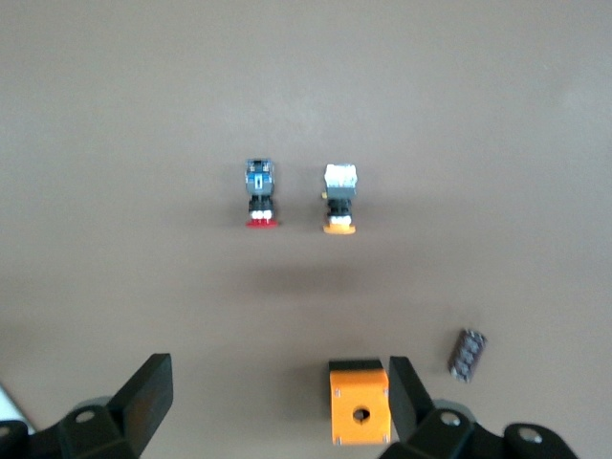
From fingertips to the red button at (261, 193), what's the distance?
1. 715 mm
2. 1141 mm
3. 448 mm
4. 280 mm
4
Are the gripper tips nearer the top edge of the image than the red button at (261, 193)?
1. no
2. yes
1
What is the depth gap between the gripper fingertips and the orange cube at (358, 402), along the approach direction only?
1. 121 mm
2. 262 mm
2
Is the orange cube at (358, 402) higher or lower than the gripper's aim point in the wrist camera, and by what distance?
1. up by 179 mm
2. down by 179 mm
2
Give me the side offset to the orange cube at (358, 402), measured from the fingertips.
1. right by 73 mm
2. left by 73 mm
1
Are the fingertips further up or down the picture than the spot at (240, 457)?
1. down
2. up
2
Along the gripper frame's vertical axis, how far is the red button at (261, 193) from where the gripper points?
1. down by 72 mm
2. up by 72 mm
2
